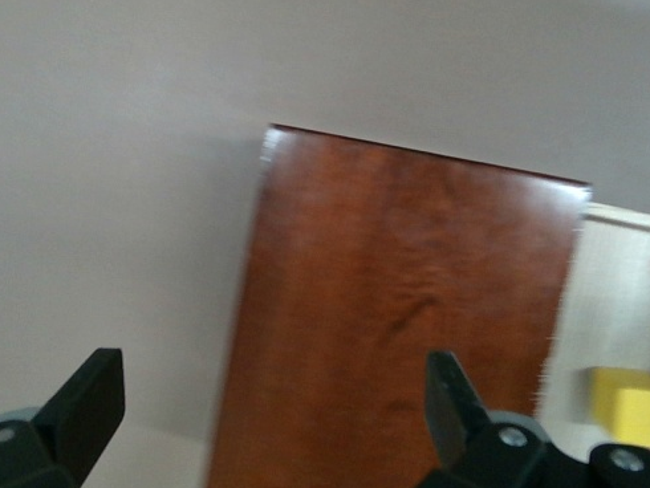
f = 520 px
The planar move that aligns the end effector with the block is 0.283m right and 0.144m down.
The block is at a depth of 0.421m.
